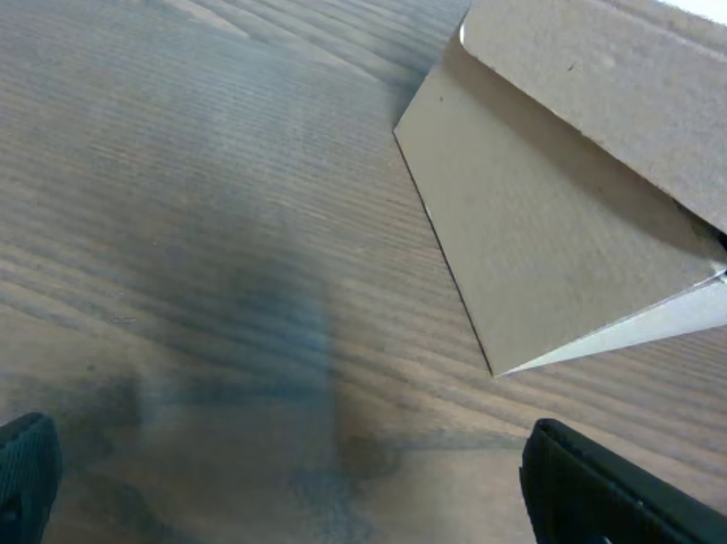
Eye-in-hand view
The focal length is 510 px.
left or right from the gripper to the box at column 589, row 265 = Right
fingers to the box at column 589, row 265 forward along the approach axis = 7.4 cm
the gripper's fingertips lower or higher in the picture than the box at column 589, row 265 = Lower
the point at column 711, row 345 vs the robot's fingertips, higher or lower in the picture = Higher
